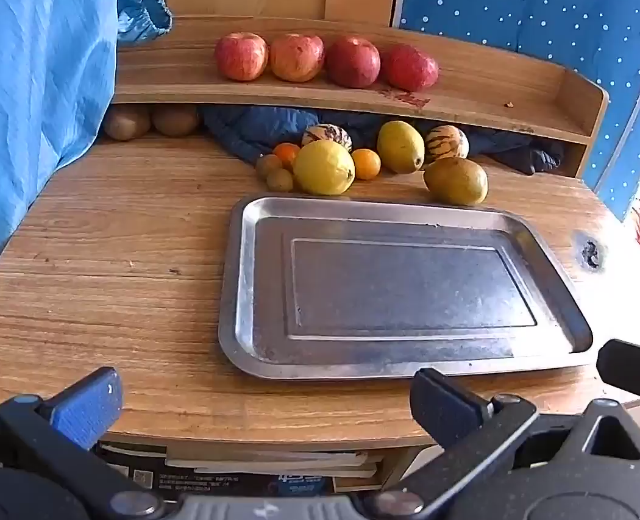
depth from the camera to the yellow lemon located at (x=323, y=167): 16.3 inches
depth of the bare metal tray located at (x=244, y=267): 13.4 inches
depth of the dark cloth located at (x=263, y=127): 18.9 inches
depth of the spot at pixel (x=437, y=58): 22.0 inches
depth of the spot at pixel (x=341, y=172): 16.4 inches
